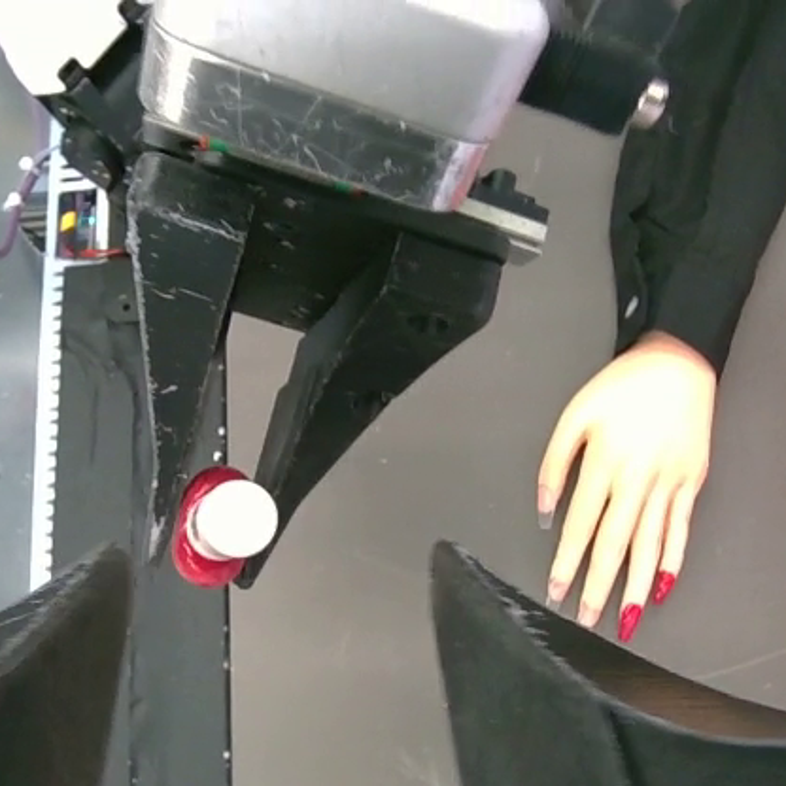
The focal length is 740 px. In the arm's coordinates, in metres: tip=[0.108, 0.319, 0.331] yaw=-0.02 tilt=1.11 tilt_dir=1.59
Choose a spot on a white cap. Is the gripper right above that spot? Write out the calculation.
White cap: at (235, 518)
Going straight down, the gripper lands at: (324, 610)
Error right in the picture ≈ -0.008 m
Error up in the picture ≈ 0.008 m
Picture right, in the arm's axes = (cos(yaw), sin(yaw)) = (cos(-0.02), sin(-0.02)) = (1.000, -0.020)
Picture up, in the arm's axes = (-sin(yaw), cos(yaw)) = (0.020, 1.000)
Move = error right × picture right + error up × picture up = -0.008 × (1.000, -0.020) + 0.008 × (0.020, 1.000) = (-0.008, 0.008) m
Target = tip + move = (0.108, 0.319) + (-0.008, 0.008) = (0.100, 0.327) m
Distance to move = √((-0.008)² + 0.008²) = 0.011 m
Lined up (within 0.02 m)? 0.011 < 0.02, so yes
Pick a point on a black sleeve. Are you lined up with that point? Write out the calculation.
Black sleeve: at (705, 180)
Going straight down, the gripper lands at: (324, 610)
Error right in the picture ≈ 0.236 m
Error up in the picture ≈ 0.256 m
Picture right, in the arm's axes = (cos(yaw), sin(yaw)) = (cos(-0.02), sin(-0.02)) = (1.000, -0.020)
Picture up, in the arm's axes = (-sin(yaw), cos(yaw)) = (0.020, 1.000)
Move = error right × picture right + error up × picture up = 0.236 × (1.000, -0.020) + 0.256 × (0.020, 1.000) = (0.241, 0.251) m
Target = tip + move = (0.108, 0.319) + (0.241, 0.251) = (0.349, 0.570) m
Distance to move = √(0.241² + 0.251²) = 0.348 m
Lined up (within 0.02 m)? 0.348 ≥ 0.02, so no
